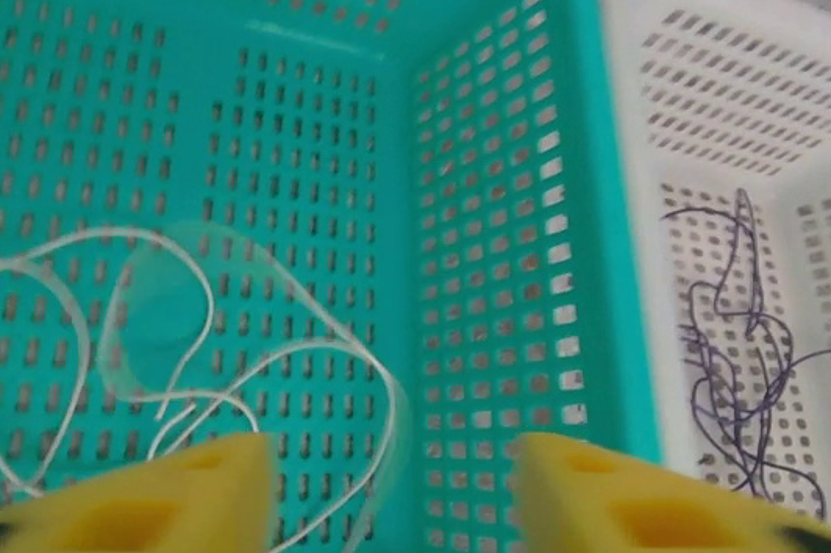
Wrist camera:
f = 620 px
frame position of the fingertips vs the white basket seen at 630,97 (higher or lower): Lower
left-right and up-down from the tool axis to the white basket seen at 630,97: 0.085 m right and 0.022 m up
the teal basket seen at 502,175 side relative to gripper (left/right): Right
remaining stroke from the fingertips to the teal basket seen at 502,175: 0.157 m
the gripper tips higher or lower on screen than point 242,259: Lower
